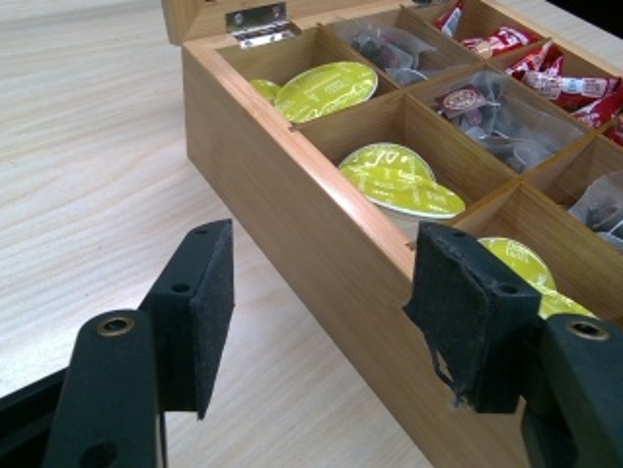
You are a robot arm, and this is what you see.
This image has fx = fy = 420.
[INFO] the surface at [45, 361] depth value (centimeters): 17
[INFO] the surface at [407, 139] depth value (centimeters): 22
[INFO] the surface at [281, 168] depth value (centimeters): 18
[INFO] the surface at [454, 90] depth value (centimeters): 23
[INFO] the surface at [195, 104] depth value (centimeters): 22
